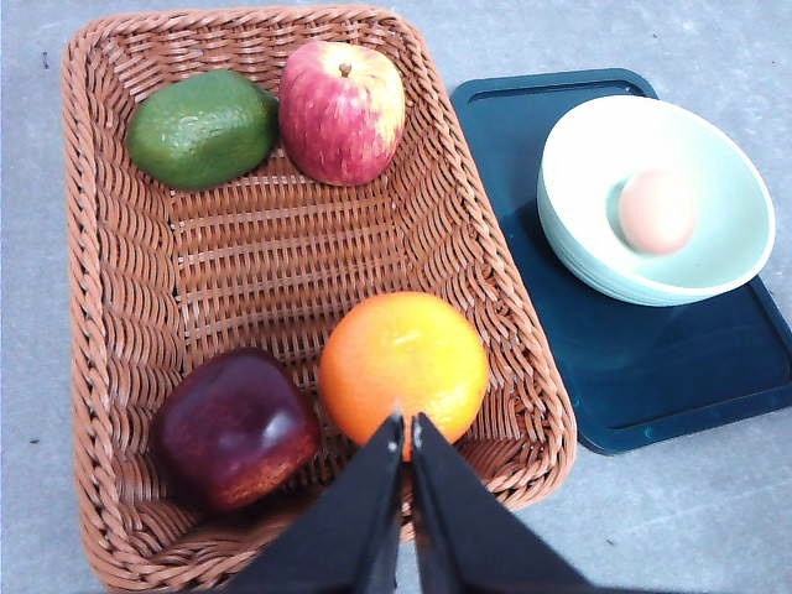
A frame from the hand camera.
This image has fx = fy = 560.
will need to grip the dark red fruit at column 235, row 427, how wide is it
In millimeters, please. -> About 61mm across.
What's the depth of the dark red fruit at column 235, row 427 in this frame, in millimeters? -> It's roughly 218mm from the lens.
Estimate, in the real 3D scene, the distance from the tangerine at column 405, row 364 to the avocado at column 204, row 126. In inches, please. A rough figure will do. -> 6in or so.
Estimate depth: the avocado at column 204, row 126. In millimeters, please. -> The camera is 290mm from the avocado at column 204, row 126.
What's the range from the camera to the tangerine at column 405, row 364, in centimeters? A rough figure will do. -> Depth: 24cm.
